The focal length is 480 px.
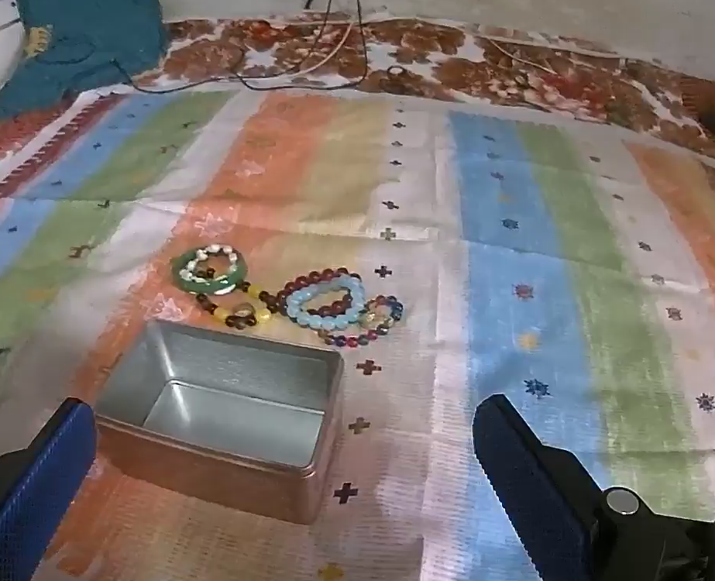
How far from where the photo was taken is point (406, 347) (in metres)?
0.397

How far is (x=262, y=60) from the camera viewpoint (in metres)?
0.919

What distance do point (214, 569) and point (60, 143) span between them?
0.725 metres

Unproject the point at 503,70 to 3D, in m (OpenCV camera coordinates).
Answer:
(0.323, -0.457, 0.903)

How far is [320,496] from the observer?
0.919 feet

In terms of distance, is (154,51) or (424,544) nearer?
(424,544)

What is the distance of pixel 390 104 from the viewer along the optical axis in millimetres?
780

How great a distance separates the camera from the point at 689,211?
2.009 ft

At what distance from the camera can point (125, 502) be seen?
26.8cm

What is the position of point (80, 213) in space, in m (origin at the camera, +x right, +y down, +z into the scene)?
(-0.338, -0.095, 0.511)

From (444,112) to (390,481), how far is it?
2.138ft

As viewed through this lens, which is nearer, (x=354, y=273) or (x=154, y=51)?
(x=354, y=273)

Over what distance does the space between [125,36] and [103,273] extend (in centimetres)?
79.5

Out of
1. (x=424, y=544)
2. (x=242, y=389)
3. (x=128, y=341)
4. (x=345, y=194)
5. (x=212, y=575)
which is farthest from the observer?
(x=345, y=194)

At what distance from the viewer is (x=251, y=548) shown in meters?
0.257

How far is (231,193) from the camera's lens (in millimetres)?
560

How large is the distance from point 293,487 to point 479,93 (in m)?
0.829

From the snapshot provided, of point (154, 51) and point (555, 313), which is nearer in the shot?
point (555, 313)

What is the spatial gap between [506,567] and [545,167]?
56.5 cm

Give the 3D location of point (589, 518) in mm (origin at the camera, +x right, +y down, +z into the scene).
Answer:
(42, 40, 70)

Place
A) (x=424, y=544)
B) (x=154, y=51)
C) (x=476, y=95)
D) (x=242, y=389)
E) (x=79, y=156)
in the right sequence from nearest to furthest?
(x=424, y=544) < (x=242, y=389) < (x=79, y=156) < (x=476, y=95) < (x=154, y=51)

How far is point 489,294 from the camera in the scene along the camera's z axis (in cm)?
44.9

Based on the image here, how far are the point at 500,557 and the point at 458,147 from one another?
22.23 inches
